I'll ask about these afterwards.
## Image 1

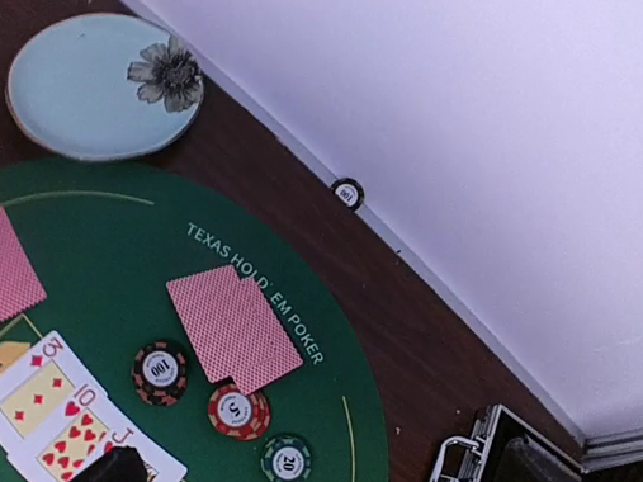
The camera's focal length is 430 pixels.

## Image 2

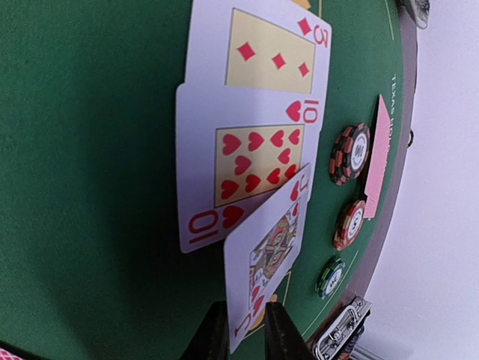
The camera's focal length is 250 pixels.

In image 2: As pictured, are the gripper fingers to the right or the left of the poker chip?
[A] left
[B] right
A
